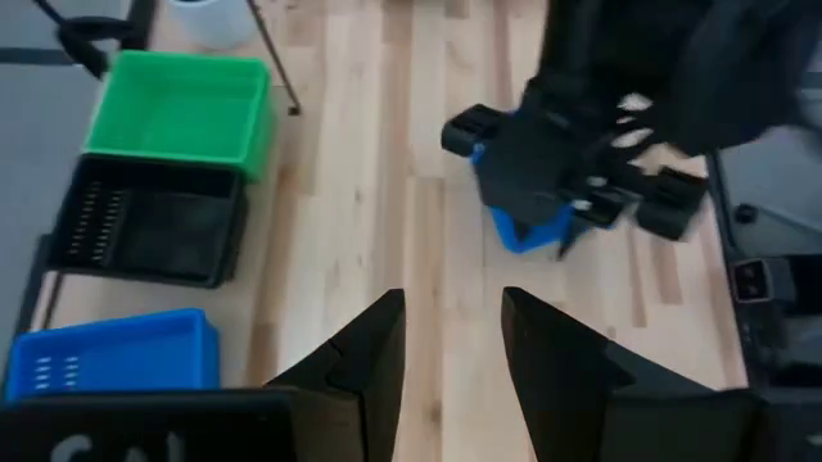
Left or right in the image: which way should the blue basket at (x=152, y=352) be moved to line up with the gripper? right
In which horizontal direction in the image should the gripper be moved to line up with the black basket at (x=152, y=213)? left
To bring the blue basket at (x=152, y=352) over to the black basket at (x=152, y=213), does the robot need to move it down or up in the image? up
